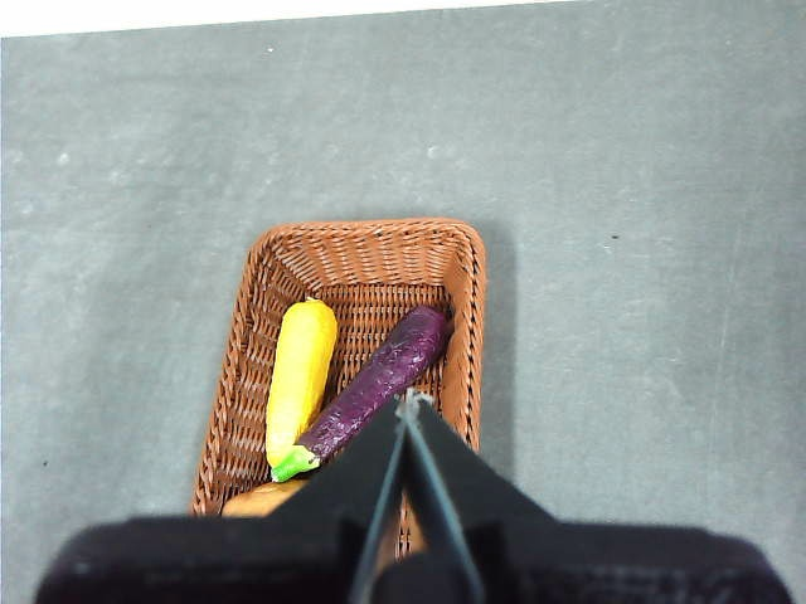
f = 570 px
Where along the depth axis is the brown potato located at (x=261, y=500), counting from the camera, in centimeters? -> 37.7cm
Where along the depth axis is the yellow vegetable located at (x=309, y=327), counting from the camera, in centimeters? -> 43.7cm
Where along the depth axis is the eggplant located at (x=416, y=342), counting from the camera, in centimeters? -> 42.4cm
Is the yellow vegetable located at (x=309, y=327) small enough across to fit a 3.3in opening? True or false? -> true
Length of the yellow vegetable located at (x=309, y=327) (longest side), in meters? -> 0.122m
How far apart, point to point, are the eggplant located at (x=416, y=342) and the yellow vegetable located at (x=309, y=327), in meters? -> 0.084m
